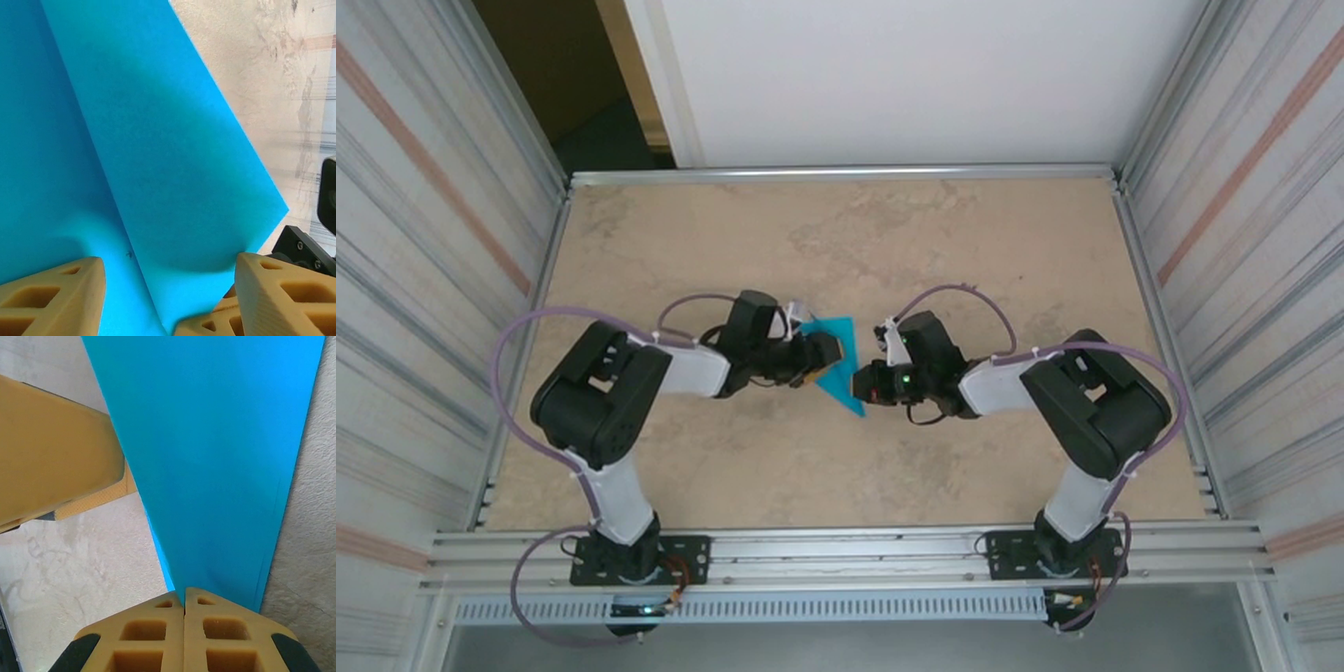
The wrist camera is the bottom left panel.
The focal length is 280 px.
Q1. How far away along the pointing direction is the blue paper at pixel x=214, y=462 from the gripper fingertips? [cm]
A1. 2.9 cm.

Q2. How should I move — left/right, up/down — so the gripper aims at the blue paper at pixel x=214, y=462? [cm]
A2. Right: 1.0 cm, up: 4.0 cm.

